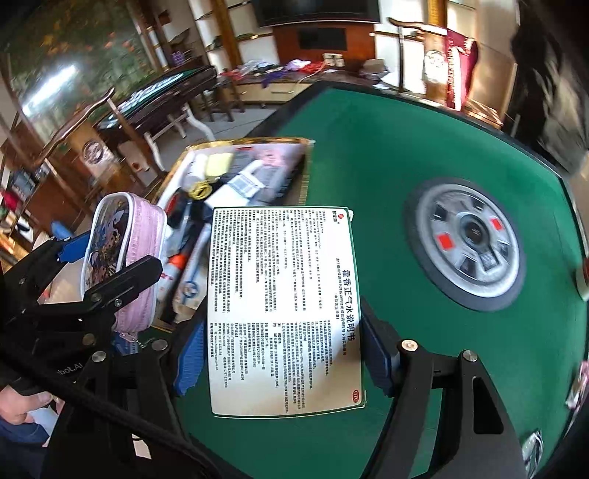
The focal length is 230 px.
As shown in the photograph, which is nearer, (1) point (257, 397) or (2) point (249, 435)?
(1) point (257, 397)

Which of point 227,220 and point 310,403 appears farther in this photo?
point 227,220

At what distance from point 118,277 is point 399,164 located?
402mm

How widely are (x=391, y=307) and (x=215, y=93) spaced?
2.609 metres

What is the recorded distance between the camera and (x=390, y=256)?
0.839 feet

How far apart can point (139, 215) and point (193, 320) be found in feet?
0.265

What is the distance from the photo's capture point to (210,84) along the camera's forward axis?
133.7cm

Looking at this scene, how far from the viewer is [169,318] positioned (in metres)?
0.228

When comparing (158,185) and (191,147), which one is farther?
(158,185)

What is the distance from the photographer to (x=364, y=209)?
29.9 centimetres

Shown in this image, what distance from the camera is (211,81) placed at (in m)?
1.335

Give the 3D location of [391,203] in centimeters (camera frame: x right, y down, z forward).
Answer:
(15.4, -5.8, 29.6)

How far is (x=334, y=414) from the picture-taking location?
0.578 ft

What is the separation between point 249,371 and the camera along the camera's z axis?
0.290 feet

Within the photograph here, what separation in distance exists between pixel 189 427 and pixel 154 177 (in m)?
2.075

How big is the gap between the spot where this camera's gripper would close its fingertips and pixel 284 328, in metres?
0.033

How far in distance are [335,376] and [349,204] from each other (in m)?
0.256

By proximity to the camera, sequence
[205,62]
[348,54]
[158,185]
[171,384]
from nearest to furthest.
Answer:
[171,384], [158,185], [348,54], [205,62]

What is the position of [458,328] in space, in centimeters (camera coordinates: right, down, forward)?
(19.7, 9.5, 19.0)

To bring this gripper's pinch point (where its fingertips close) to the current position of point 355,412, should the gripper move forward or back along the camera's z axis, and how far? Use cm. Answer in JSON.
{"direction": "forward", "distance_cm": 4.4}

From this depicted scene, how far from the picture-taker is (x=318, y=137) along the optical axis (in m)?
0.406

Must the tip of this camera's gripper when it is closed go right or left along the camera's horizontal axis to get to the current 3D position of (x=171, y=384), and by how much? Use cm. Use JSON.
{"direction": "left", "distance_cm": 4.0}

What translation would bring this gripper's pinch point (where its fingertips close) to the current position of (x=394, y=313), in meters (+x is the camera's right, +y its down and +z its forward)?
(0.118, 0.038, 0.091)

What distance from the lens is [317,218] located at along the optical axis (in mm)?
116

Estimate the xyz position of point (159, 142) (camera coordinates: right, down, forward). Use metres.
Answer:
(-1.424, -1.174, 2.147)

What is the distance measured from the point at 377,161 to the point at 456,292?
24.3 centimetres

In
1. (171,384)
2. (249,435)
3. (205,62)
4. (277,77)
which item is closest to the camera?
(171,384)
